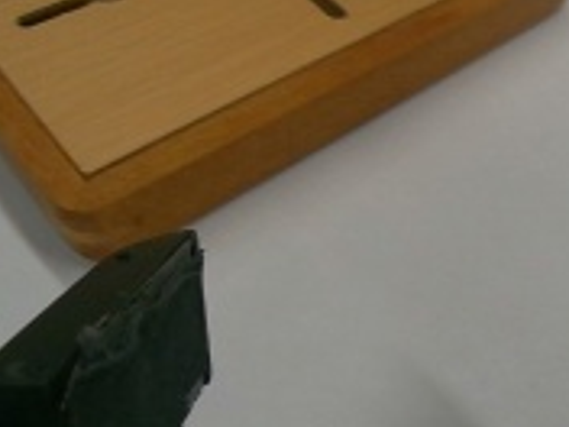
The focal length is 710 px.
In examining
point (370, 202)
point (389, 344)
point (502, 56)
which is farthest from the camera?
point (502, 56)

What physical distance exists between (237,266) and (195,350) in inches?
3.20

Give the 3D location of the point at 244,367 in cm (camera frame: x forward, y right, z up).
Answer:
(15.6, -0.8, -3.3)

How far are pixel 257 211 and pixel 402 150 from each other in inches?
1.69

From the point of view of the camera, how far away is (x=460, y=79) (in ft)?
0.672

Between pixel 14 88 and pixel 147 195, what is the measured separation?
0.140ft

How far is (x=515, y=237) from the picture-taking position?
0.172 m

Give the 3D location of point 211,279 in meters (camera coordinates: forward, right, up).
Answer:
(0.170, -0.016, -0.016)

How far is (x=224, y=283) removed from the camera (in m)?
0.169

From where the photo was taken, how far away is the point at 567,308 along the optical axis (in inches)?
6.25

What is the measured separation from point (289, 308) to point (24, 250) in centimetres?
6.3

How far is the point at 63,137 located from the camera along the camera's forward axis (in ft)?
0.550

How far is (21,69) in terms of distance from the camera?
18.0 centimetres

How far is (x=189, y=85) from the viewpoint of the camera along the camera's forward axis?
0.176 meters

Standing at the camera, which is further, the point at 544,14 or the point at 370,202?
the point at 544,14

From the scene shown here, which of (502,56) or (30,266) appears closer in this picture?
(30,266)

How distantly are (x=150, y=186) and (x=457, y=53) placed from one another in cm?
9.6

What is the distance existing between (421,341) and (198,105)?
0.076 meters

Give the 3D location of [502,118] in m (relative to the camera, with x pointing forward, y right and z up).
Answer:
(0.195, 0.063, 0.028)

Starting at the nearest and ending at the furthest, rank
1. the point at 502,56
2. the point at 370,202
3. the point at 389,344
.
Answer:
1. the point at 389,344
2. the point at 370,202
3. the point at 502,56

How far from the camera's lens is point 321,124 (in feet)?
0.600

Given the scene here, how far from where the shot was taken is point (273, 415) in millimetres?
149
